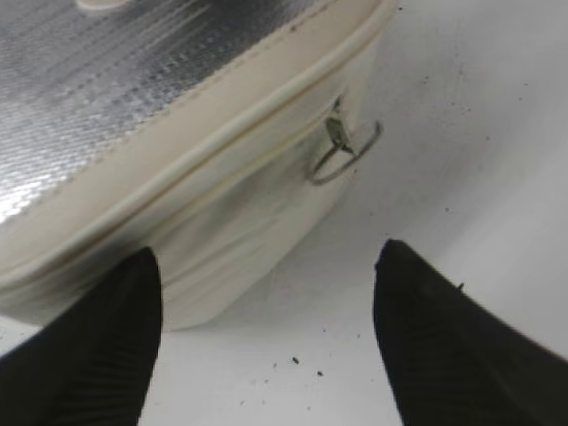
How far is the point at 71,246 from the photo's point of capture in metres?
0.099

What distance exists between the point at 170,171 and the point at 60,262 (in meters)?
0.028

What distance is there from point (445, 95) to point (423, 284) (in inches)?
6.55

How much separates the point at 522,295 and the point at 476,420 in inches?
6.28

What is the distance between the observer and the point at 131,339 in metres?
0.099

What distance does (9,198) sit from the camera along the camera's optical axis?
0.341 feet

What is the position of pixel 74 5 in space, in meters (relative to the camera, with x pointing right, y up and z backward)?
(-0.056, 0.055, -0.131)

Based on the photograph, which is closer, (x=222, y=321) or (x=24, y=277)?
(x=24, y=277)

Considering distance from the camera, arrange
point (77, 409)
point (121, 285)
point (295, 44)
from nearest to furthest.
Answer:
point (77, 409) → point (121, 285) → point (295, 44)

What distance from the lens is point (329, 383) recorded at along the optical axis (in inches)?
8.52

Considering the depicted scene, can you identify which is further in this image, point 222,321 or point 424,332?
point 222,321

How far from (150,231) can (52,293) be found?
0.076 ft

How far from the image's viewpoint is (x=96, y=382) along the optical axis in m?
0.081

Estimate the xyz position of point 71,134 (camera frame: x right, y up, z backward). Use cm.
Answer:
(-4.6, 1.7, -11.0)

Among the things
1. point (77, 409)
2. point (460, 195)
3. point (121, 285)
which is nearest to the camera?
point (77, 409)

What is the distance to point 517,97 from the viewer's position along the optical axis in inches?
9.23

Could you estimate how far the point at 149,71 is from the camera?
4.63 inches

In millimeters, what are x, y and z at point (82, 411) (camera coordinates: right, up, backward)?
(-29, -28, -75)

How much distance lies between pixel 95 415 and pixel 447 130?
0.200 meters

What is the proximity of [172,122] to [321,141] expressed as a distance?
59mm

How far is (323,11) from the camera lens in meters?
0.121

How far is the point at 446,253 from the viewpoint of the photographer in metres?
0.222

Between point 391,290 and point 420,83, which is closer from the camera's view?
point 391,290
